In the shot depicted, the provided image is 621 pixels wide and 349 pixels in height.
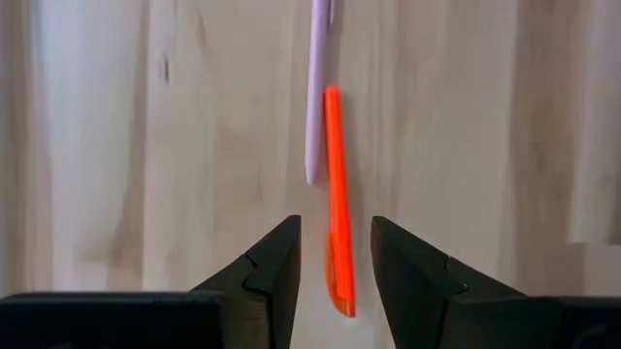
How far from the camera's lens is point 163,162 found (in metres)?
0.179

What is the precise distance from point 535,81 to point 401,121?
7.8 centimetres

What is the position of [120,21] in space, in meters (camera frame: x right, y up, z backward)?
(-0.107, 0.087, -0.174)

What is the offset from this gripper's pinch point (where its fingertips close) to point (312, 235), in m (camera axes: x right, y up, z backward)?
(-0.010, -0.014, -0.072)

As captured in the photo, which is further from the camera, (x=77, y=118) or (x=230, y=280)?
(x=77, y=118)

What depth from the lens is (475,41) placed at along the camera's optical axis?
0.172 m

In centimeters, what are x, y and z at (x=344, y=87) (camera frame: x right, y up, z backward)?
(1.8, 5.0, -17.6)

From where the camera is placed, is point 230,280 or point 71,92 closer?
point 230,280

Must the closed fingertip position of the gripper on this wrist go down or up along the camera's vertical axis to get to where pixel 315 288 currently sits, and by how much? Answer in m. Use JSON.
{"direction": "down", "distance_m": 0.046}

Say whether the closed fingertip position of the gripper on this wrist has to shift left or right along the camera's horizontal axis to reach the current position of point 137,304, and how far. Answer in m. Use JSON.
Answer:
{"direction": "left", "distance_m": 0.030}

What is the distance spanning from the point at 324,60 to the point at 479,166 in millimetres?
106

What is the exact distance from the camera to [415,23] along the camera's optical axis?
172 millimetres

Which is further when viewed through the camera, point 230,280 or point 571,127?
point 571,127

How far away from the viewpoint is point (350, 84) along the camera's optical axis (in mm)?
175

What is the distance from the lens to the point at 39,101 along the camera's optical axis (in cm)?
17.7

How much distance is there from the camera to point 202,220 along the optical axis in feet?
0.597

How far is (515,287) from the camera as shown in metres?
0.185

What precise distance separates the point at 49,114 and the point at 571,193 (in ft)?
0.994

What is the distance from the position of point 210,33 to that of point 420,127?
129 mm

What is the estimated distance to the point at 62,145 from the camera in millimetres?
179

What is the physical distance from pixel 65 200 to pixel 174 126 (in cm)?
7.8

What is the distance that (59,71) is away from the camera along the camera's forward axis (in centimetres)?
17.6

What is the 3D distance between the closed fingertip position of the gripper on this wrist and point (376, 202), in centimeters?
7.5

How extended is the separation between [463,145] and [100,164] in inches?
8.17

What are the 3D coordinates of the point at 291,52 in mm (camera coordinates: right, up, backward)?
(-12, 69, -174)
